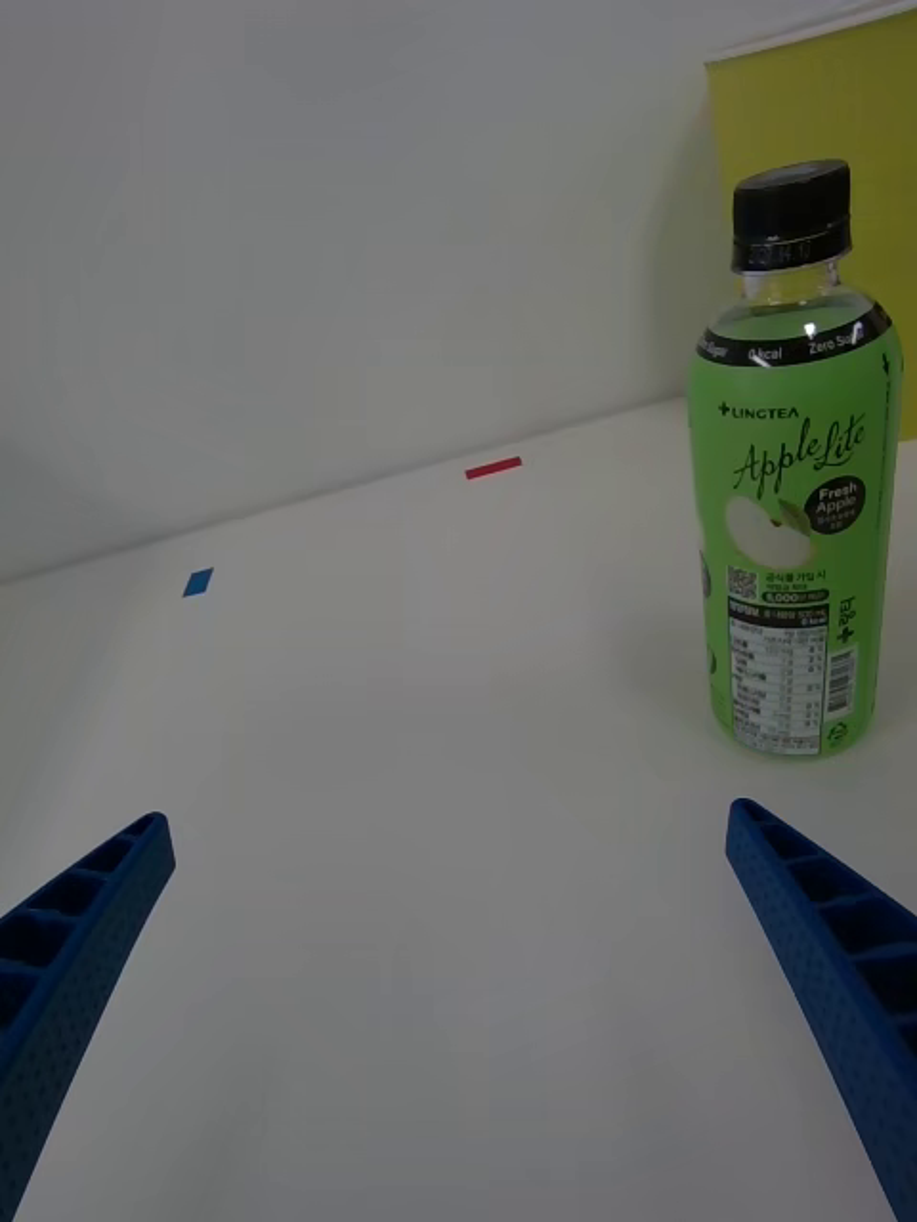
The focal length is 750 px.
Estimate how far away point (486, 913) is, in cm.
28.1
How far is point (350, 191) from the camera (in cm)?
53.4
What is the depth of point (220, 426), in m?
0.628
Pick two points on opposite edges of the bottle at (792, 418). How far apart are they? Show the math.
Actual span ≈ 20.5 cm
Edge pixels: (778, 753), (804, 165)
Span in the image = sqrt((804 - 778)^2 + (753 - 165)^2) = 589 px
